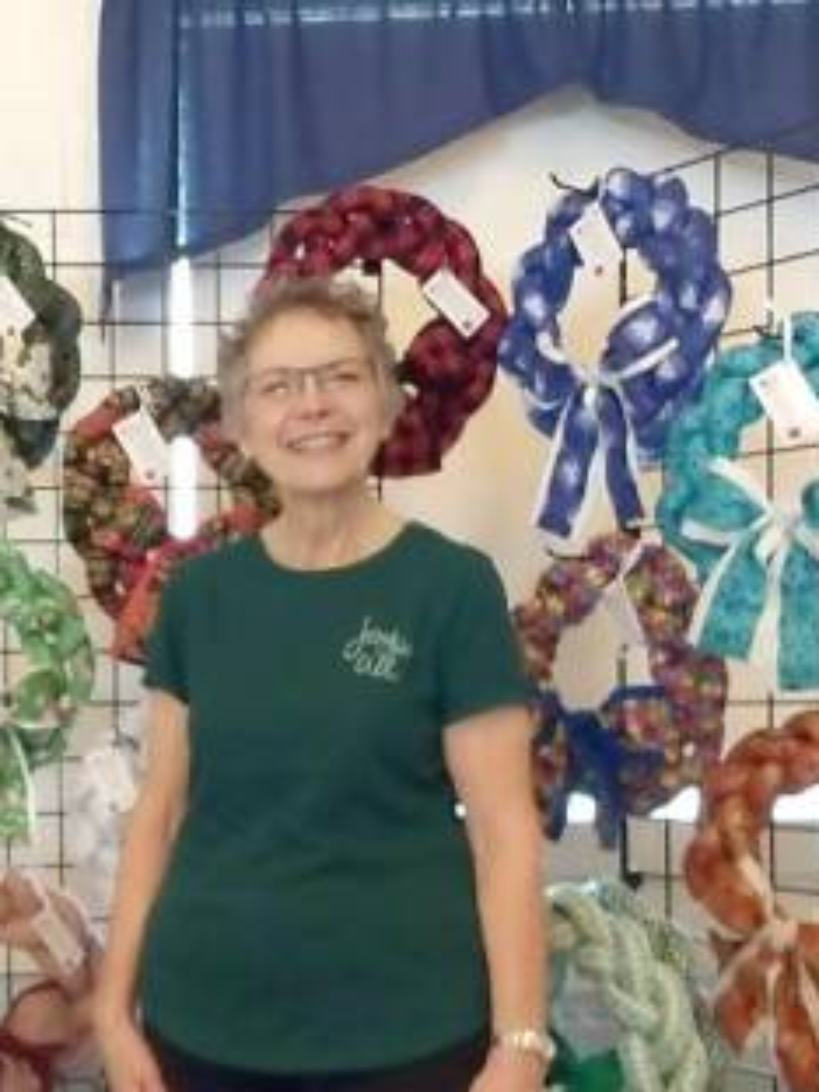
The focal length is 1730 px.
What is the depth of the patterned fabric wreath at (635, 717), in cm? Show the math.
Endpoints: (577, 549), (617, 844)
Physical span ≈ 36.1 cm
Apparent span = √((617 − 577)² + (844 − 549)²) = 298 px
Distance from the camera = focal length × physical span / apparent span = 1730 × 36.1 / 298 = 209.6 cm
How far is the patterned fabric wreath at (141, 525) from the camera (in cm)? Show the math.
Endpoints: (201, 380), (122, 660)
Physical span ≈ 37.4 cm
Apparent span = √((201 − 122)² + (660 − 380)²) = 291 px
Distance from the camera = focal length × physical span / apparent span = 1730 × 37.4 / 291 = 222.3 cm
